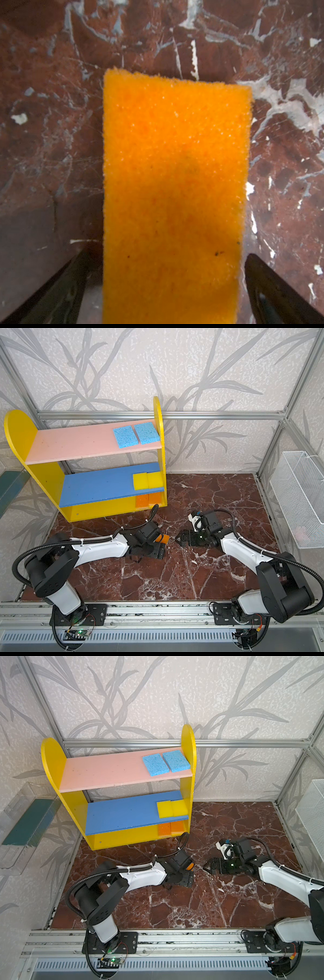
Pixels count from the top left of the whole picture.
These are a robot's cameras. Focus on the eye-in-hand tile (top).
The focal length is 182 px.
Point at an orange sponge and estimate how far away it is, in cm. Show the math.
Position in the image: (176, 168)
Edge pixels: (104, 195), (246, 196)
Apparent span = √((246 − 104)² + (196 − 195)²) = 142 px
True span ≈ 6.7 cm
Distance from the camera = focal length × true span ÷ apparent span = 182 × 6.7 ÷ 142 = 8.6 cm
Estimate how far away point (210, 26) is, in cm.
10.0
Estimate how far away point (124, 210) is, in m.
0.079
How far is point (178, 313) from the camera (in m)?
0.086
